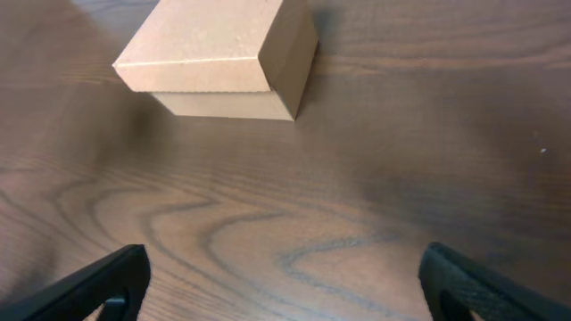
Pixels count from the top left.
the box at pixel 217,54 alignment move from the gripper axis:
6.5 centimeters to the left; 4.7 centimeters up
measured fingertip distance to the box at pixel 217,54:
23.6 centimeters
